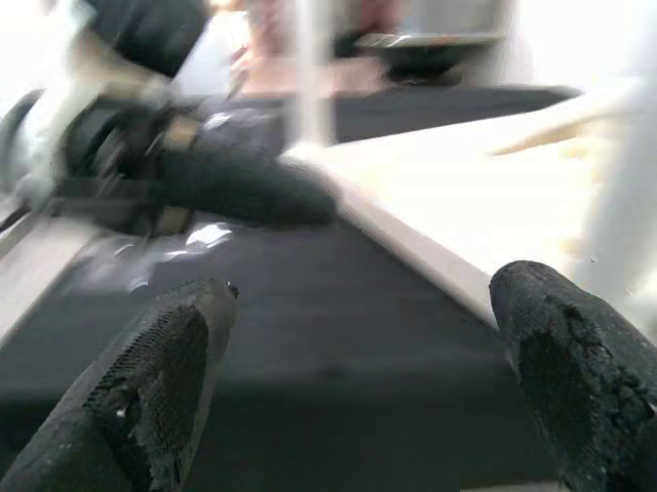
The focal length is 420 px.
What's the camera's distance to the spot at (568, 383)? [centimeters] It's about 6.8 cm away.
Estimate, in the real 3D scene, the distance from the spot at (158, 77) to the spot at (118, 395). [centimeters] Around 15.3 cm, point to point.
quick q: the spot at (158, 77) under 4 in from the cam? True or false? False
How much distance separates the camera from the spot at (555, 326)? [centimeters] Looks like 7.2 cm.
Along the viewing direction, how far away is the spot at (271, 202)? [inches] Estimated at 6.1 in.
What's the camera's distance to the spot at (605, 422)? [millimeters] Depth: 61 mm.
